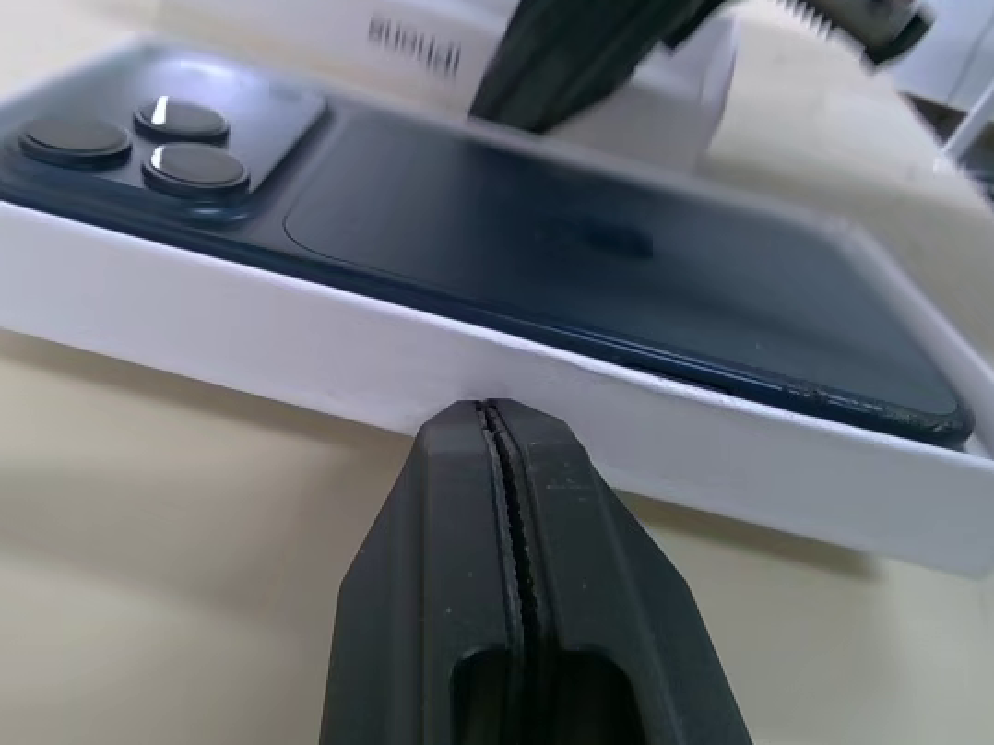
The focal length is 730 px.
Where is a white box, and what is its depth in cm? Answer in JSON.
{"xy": [393, 4], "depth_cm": 21.8}
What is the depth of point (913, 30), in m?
0.15
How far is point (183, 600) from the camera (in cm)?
9.1
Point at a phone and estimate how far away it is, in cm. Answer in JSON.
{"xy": [201, 153], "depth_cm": 11.0}
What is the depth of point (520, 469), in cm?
7.3
